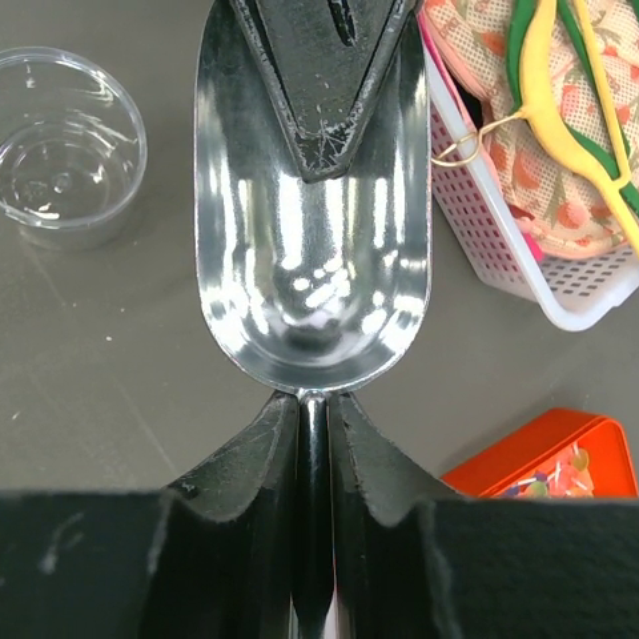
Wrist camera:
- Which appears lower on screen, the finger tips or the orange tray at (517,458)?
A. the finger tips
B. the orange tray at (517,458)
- B. the orange tray at (517,458)
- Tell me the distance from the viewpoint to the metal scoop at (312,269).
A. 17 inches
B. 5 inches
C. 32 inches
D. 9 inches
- B. 5 inches
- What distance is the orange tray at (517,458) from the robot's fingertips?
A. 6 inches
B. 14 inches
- B. 14 inches
